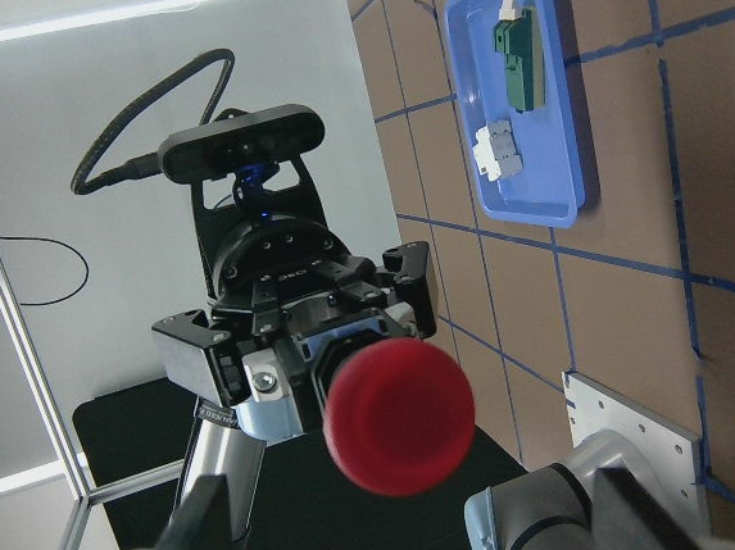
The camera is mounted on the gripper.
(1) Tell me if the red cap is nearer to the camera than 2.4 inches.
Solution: nope
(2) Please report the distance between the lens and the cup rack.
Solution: not in the image
